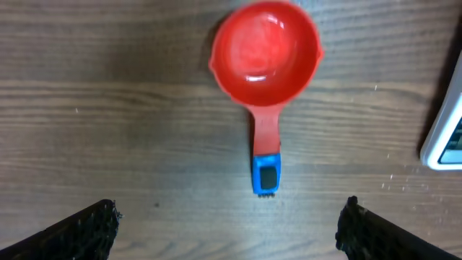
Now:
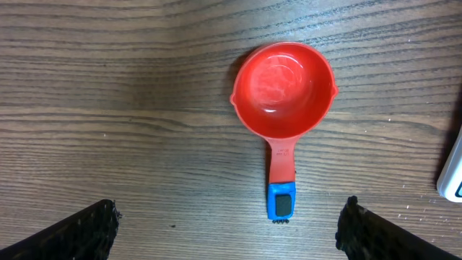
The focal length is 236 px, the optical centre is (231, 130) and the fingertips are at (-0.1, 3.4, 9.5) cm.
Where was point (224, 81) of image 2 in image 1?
[203, 48]
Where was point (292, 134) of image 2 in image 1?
[276, 102]
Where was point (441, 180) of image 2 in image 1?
[424, 149]
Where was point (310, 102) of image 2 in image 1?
[295, 68]
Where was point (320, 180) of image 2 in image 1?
[306, 152]
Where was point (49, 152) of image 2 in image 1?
[15, 130]
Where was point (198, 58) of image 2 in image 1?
[174, 22]
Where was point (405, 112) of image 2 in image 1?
[391, 79]
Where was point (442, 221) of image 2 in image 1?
[424, 189]
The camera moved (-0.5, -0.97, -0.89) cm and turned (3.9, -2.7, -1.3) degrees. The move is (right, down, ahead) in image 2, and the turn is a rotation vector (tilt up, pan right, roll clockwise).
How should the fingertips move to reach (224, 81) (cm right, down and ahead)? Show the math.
In image 1: (203, 48)
Lens distortion: small
Without the rotation = (203, 48) rotated by (-3.9, 2.7, 1.3) degrees = (216, 65)
Shift in y = 65 - 81 = -16 px
Pixels from centre = 65 - 130 = -65 px
Depth = (focal length * move down - pixels from centre * move ahead) / shift = (236 * (-0.97) - (-65) * (-0.89)) / (-16) = (-228.92 - 57.85) / (-16) = -286.77 / (-16) = 17.9 cm
Right of the camera = (x - centre x) * depth / focal length = (224 - 231) * 17.9 / 236 = -0.5 cm
Down from the camera = (y - centre y) * depth / focal length = (81 - 130) * 17.9 / 236 = -3.7 cm
Offset = (right, down, depth) - fingertips = (-0.5, -3.7, 17.9) - (-0.1, 3.4, 9.5) = (-0.4, -7.1, 8.4) cm
Between the fingers? no
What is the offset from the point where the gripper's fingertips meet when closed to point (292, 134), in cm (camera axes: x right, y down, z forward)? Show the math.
In image 1: (276, 102)
Lens distortion: small
Without the rotation = (276, 102) rotated by (-3.9, 2.7, 1.3) degrees = (288, 119)
Shift in y = 119 - 134 = -15 px
Pixels from centre = 119 - 130 = -11 px
Depth = (focal length * move down - pixels from centre * move ahead) / shift = (236 * (-0.97) - (-11) * (-0.89)) / (-15) = (-228.92 - 9.79) / (-15) = -238.71 / (-15) = 15.9 cm
Right of the camera = (x - centre x) * depth / focal length = (292 - 231) * 15.9 / 236 = 4.1 cm
Down from the camera = (y - centre y) * depth / focal length = (134 - 130) * 15.9 / 236 = 0.3 cm
Offset = (right, down, depth) - fingertips = (4.1, 0.3, 15.9) - (-0.1, 3.4, 9.5) = (4.2, -3.1, 6.4) cm
Between the fingers? no
